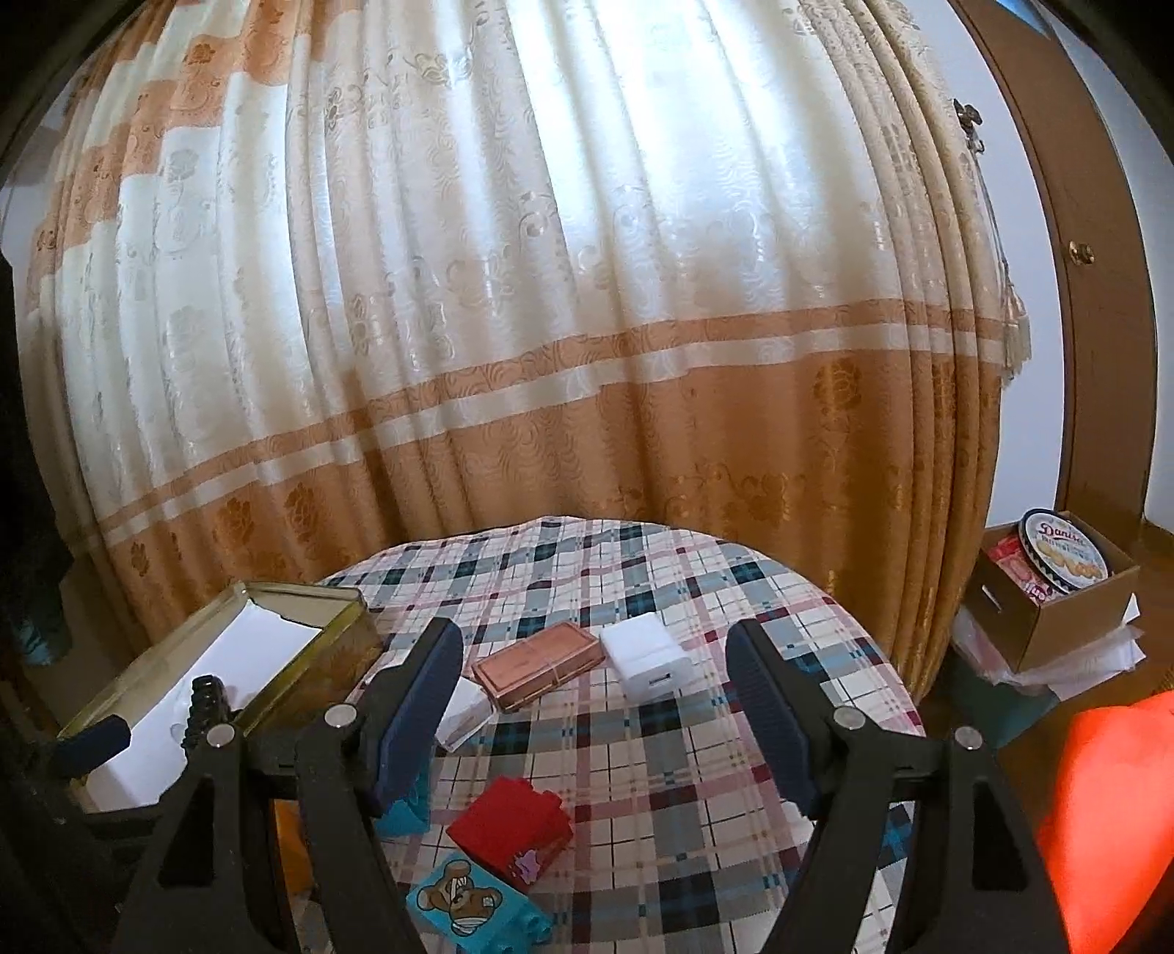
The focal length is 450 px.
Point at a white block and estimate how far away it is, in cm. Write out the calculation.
Position in the image: (646, 657)
Edge pixels: (615, 671), (677, 642)
Size in pixels = sqrt((677 - 615)**2 + (671 - 642)**2) = 68 px
True size ~ 3.8 cm
Distance from the camera = focal length * true size / size in pixels = 450 * 3.8 / 68 = 25.1 cm
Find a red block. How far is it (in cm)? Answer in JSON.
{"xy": [511, 829], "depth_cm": 13.8}
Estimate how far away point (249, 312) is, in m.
0.44
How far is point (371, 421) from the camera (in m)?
0.52
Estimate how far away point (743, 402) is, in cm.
54.9
